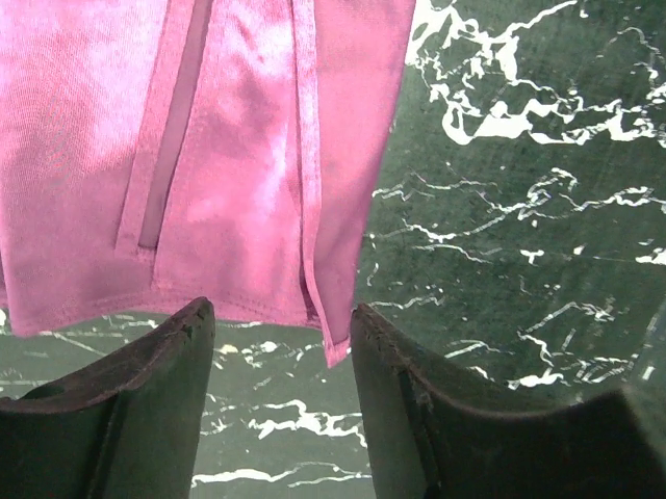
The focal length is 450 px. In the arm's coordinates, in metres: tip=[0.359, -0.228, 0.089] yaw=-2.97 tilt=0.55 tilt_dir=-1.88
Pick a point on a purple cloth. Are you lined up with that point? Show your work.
Purple cloth: pixel (156, 182)
Where the gripper would land: (242, 239)
Offset right in the image ≈ -0.036 m
Offset up in the image ≈ 0.029 m
Image right, in the arm's axes = (cos(yaw), sin(yaw)) = (cos(-2.97), sin(-2.97)) = (-0.985, -0.171)
Image up, in the arm's axes = (-sin(yaw), cos(yaw)) = (0.171, -0.985)
Move = offset right × image right + offset up × image up = -0.036 × (-0.985, -0.171) + 0.029 × (0.171, -0.985) = (0.040, -0.022) m
Target = tip + move = (0.359, -0.228) + (0.040, -0.022) = (0.399, -0.250) m
Distance to move = √(0.040² + (-0.022)²) = 0.046 m
Lined up (within 0.02 m)? 0.046 ≥ 0.02, so no
